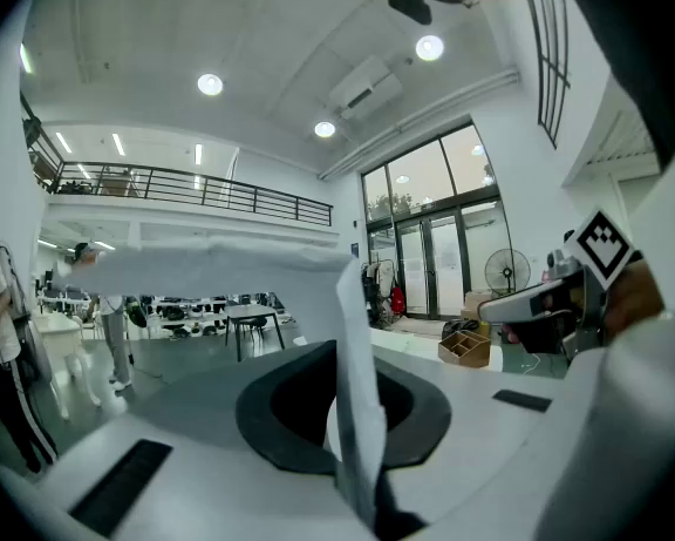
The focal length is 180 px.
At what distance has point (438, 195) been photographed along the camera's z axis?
3486 mm

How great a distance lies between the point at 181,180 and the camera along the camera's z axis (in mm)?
2840

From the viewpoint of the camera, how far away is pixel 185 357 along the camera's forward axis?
2.081 metres

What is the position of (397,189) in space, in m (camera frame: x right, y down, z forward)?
(1.618, -2.132, 4.274)

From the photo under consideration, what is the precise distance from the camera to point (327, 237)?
209.27 inches

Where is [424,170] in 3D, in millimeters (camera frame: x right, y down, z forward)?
(2154, -2400, 3673)

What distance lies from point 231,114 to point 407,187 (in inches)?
202.15

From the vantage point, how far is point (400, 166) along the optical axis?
416.2 cm

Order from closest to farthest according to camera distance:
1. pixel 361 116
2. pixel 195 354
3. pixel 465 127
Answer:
pixel 195 354 < pixel 465 127 < pixel 361 116

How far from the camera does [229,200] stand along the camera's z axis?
3.687 m

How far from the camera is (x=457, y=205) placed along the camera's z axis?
319.7cm

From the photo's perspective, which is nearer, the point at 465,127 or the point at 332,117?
the point at 465,127

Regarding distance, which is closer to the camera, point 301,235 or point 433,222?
point 433,222

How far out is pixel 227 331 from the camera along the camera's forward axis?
3.008 meters

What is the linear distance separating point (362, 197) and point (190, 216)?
178.28 inches

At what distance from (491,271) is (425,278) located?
4.961 feet

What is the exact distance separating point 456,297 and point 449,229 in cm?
146.0

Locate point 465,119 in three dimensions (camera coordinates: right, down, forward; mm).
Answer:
(2891, -3278, 2584)

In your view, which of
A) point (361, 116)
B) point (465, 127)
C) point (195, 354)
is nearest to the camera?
point (195, 354)

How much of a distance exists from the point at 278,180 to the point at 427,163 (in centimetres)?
405.4

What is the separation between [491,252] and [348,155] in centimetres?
428.9

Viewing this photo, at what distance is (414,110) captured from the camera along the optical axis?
305.6 centimetres

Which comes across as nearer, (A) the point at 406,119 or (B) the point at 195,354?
(B) the point at 195,354
